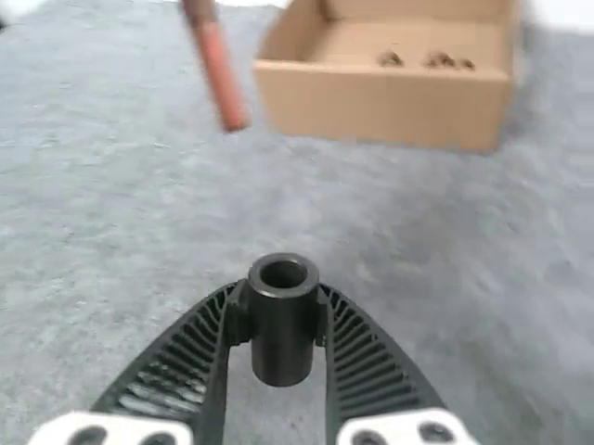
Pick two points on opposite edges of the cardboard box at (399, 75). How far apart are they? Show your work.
True span ~ 18.2 cm
Endpoints: (255, 75), (512, 75)
Apparent span = 512 - 255 = 257 px
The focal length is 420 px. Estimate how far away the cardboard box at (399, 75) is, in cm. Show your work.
Distance from the camera = focal length * true span / apparent span = 420 * 18.2 / 257 = 29.7 cm
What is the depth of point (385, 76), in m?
0.292
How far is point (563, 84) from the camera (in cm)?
35.5
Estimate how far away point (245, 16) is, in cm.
51.2
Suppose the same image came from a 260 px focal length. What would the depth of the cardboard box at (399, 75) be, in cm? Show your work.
Distance from the camera = focal length * true span / apparent span = 260 * 18.2 / 257 = 18.4 cm
